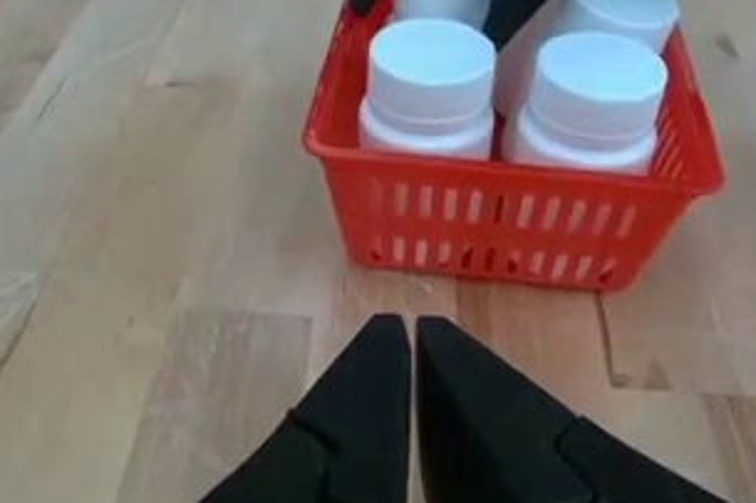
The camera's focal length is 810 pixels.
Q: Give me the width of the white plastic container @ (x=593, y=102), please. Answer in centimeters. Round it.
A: 3 cm
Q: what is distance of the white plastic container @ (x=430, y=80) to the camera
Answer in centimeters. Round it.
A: 22 cm
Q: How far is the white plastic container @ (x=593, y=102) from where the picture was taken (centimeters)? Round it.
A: 21 cm
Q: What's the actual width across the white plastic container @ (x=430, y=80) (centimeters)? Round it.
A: 3 cm
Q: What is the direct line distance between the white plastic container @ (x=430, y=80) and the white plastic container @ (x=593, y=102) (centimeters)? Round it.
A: 4 cm
